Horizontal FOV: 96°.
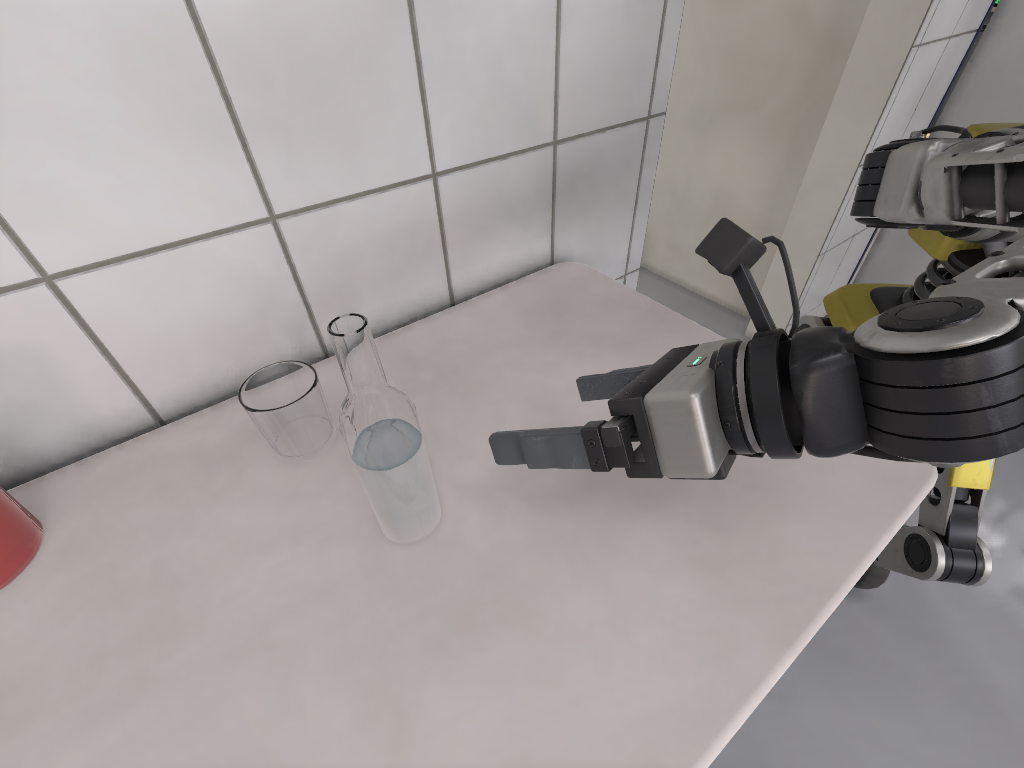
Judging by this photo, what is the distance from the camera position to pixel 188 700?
36.2 cm

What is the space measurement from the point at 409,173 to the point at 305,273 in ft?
0.629

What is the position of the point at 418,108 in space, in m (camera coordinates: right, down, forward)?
(-0.118, -0.347, 0.585)

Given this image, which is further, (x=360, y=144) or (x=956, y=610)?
(x=956, y=610)

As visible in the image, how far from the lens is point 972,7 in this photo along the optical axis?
1.385 metres

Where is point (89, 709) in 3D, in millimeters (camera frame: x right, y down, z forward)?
(-328, 252, 360)

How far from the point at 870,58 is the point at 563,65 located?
51.53 inches

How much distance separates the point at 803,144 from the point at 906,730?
1808 mm

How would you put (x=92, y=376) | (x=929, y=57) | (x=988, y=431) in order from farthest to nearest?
(x=929, y=57)
(x=92, y=376)
(x=988, y=431)

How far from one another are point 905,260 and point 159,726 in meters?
2.599

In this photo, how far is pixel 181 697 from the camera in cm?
36.4

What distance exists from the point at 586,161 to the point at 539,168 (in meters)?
0.105

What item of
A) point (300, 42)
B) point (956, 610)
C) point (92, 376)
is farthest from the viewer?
point (956, 610)

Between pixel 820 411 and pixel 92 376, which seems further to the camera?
pixel 92 376

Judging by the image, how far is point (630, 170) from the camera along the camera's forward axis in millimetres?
874

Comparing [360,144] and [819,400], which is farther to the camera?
[360,144]

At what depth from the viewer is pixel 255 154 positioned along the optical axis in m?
0.507

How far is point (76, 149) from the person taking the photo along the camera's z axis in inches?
16.67

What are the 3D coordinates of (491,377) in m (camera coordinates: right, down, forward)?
(-0.028, -0.009, 0.631)

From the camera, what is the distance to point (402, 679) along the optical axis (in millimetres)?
368

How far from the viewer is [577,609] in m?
0.403

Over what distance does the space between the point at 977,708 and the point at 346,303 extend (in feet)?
5.274

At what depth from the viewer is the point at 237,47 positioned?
0.453 meters
